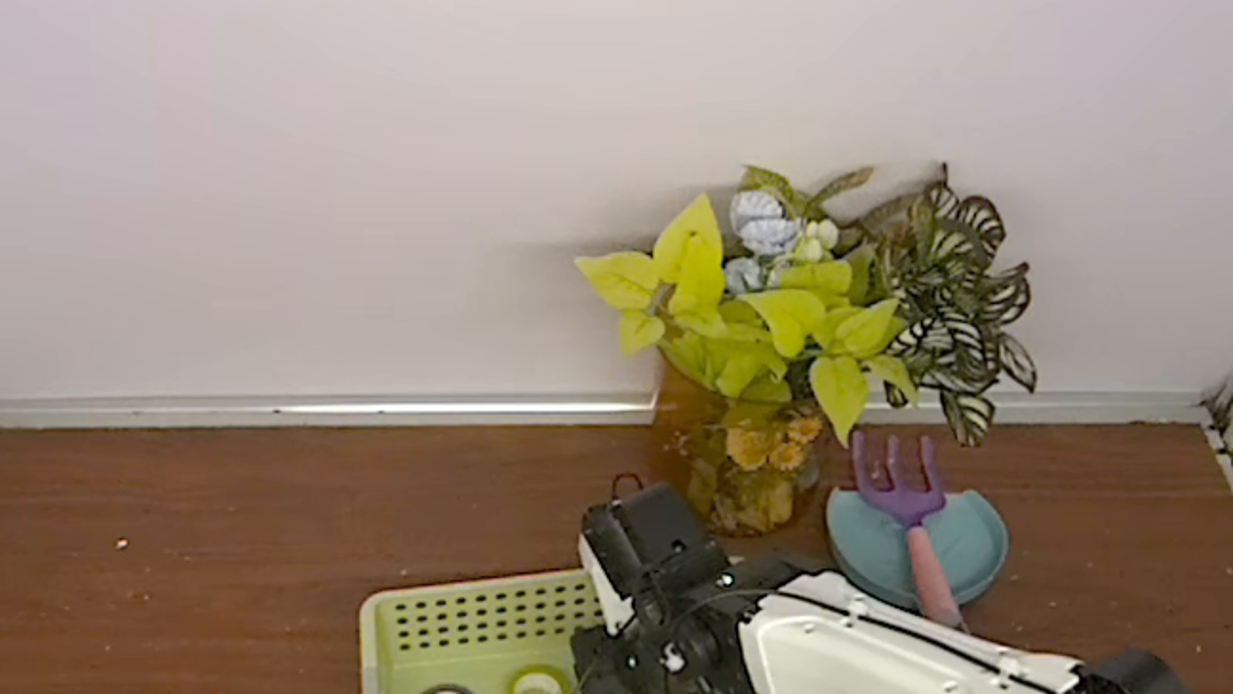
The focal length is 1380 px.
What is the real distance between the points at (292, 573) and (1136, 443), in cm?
75.4
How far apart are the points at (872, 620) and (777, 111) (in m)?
0.474
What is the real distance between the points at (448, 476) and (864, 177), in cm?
41.7
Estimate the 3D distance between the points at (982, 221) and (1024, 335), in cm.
9.0
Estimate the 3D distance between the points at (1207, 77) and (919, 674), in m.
0.638
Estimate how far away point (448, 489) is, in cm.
118.5
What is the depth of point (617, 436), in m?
1.218
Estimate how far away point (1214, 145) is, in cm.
106.1
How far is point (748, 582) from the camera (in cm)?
75.1
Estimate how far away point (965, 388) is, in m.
0.977
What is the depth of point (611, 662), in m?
0.918
